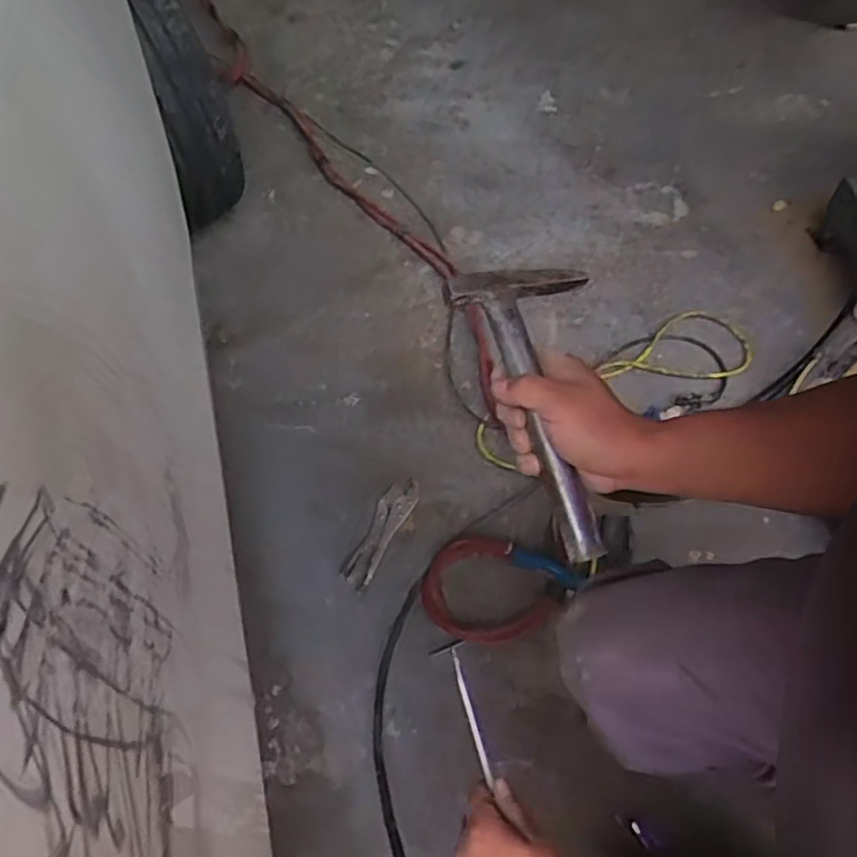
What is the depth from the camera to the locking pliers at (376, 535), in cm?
109.3
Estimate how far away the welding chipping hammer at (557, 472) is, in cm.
49.2
